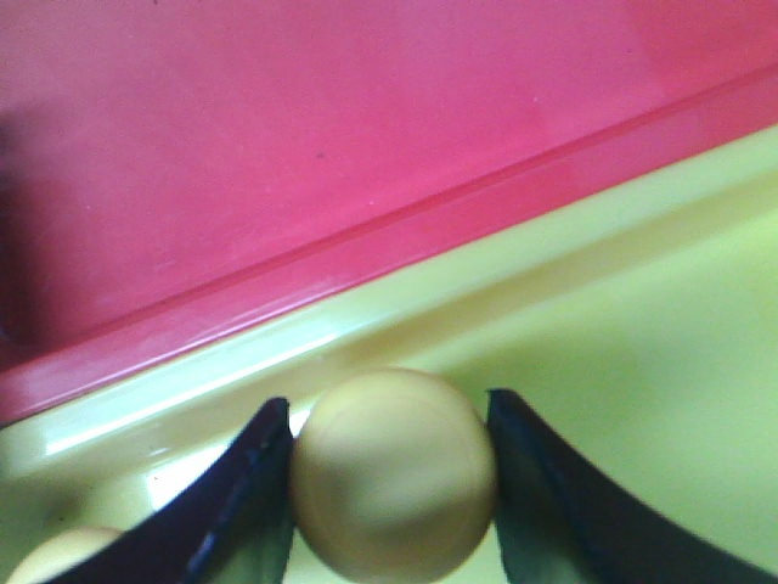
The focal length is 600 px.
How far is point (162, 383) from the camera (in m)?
0.169
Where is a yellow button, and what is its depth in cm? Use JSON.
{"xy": [393, 475], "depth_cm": 9.9}
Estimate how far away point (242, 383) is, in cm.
16.9
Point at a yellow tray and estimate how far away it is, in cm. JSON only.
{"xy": [633, 329], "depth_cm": 19.3}
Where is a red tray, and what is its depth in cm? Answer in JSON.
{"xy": [303, 147], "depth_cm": 21.1}
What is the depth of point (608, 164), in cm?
17.2
